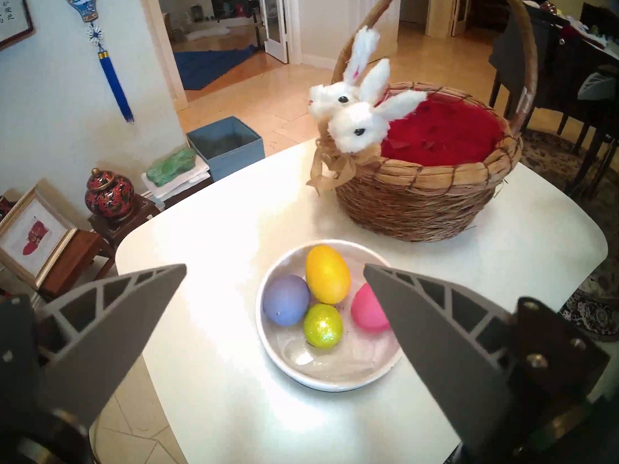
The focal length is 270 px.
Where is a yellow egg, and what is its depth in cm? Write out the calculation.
Location: (327, 271)
Edge pixels: (315, 246), (338, 302)
Apparent span = √((338 - 315)² + (302 - 246)²) = 61 px
Actual span ≈ 5.4 cm
Distance = focal length · actual span / apparent span = 270 · 5.4 / 61 = 23.9 cm
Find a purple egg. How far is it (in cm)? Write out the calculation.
Location: (285, 300)
Edge pixels: (278, 324), (293, 274)
Apparent span = √((293 - 278)² + (324 - 274)²) = 52 px
Actual span ≈ 4.6 cm
Distance = focal length · actual span / apparent span = 270 · 4.6 / 52 = 23.9 cm
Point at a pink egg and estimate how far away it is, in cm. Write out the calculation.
Location: (366, 313)
Edge pixels: (356, 293), (377, 333)
Apparent span = √((377 - 356)² + (333 - 293)²) = 45 px
Actual span ≈ 3.8 cm
Distance = focal length · actual span / apparent span = 270 · 3.8 / 45 = 22.8 cm
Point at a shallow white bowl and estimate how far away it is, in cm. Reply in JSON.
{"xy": [361, 357], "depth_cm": 22.1}
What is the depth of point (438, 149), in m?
0.295
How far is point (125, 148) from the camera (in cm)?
130.3
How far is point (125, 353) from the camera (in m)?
0.072
